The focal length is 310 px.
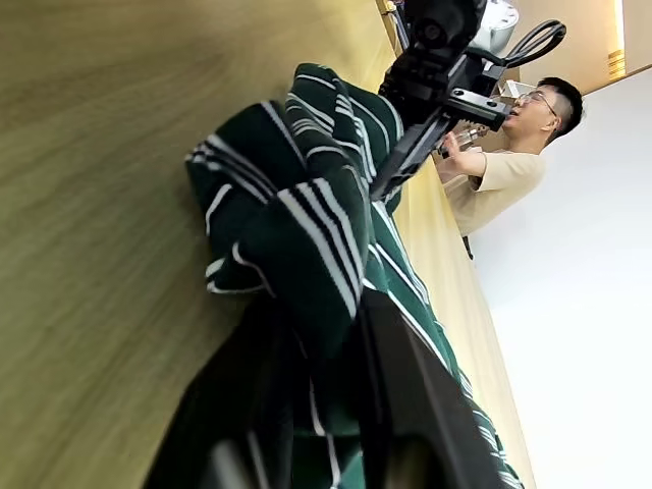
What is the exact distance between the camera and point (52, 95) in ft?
0.28

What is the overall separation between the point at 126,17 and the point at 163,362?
0.12 metres

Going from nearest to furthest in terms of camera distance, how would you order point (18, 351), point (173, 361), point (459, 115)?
point (18, 351)
point (173, 361)
point (459, 115)

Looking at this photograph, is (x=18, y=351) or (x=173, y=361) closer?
(x=18, y=351)

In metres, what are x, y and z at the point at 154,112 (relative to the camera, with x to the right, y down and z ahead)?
(-0.062, -0.054, 0.111)

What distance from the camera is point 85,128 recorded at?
0.09 m

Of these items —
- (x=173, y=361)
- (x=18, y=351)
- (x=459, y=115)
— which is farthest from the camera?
(x=459, y=115)

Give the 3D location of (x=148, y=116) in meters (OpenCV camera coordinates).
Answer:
(-0.061, -0.050, 0.106)

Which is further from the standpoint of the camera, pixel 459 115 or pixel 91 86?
pixel 459 115

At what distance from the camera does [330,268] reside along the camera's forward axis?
0.07 metres

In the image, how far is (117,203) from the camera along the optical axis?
0.296ft

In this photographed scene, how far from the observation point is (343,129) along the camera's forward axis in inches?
6.18

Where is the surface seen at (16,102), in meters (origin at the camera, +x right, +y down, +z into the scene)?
(-0.078, -0.040, 0.076)

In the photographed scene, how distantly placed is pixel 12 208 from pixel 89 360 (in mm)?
39

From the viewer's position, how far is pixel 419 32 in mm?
243

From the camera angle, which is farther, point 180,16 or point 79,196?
point 180,16

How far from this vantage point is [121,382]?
0.08m

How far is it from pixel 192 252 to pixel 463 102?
23.1cm

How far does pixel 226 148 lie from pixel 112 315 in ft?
0.22

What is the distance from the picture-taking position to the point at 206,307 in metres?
0.10

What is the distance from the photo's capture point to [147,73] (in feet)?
0.37

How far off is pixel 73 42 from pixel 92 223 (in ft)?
0.20
